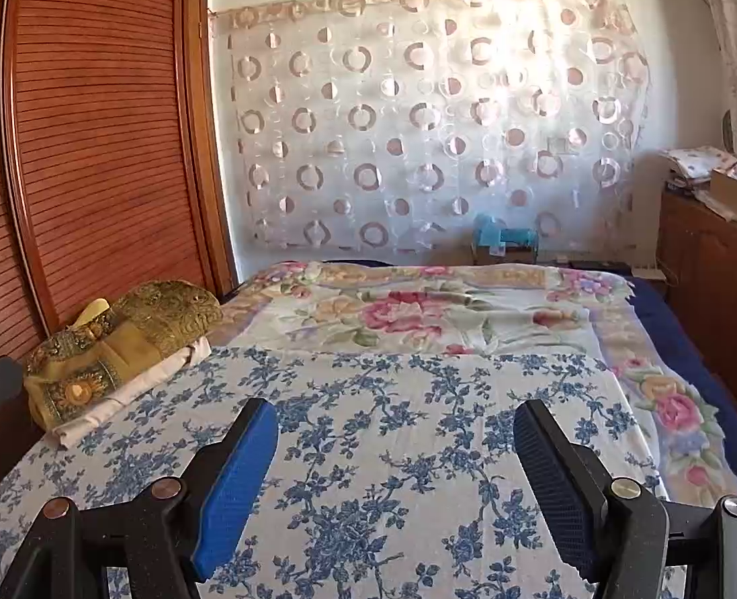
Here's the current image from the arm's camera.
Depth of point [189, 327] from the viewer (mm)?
roughly 482 millimetres

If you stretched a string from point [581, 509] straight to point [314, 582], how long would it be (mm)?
roughly 218 millimetres

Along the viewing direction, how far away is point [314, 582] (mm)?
roughly 217 millimetres

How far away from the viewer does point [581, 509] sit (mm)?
roughly 66 millimetres

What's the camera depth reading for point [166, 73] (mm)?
roughly 1043 millimetres

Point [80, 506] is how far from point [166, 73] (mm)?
roughly 1231 millimetres

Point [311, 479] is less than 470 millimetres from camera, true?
yep

